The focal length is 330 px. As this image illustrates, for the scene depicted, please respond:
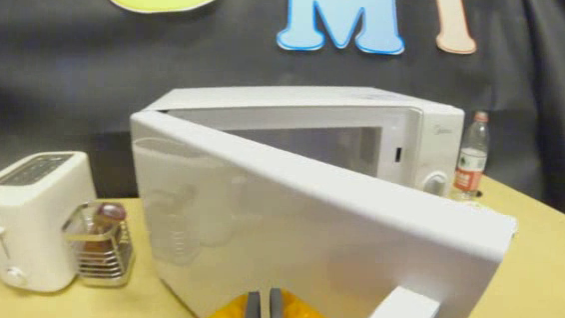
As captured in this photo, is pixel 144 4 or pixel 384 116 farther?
pixel 144 4

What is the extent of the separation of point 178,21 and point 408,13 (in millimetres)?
620

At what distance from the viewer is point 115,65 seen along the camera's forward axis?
0.60 meters

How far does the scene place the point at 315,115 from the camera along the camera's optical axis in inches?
14.96

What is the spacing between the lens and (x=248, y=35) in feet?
2.20

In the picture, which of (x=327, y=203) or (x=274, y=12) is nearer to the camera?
(x=327, y=203)

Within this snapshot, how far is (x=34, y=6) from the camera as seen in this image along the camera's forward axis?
484 millimetres

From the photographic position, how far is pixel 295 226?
16.3 cm

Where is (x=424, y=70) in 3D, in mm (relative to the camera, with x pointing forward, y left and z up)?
(818, -410, 282)

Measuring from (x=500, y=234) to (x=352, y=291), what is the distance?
7.8 centimetres

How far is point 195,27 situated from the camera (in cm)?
63.1

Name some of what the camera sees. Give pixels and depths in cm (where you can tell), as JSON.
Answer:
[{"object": "small clear bottle", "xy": [471, 158]}, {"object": "white microwave door", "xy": [313, 223], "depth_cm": 15.3}]

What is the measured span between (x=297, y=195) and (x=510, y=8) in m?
1.29

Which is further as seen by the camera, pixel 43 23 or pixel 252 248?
pixel 43 23

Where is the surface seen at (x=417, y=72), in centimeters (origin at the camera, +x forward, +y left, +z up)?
(81.4, -38.4, 27.2)

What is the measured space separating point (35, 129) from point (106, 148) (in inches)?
7.48

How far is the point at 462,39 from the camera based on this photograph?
2.718ft

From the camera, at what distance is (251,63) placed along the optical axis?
693 mm
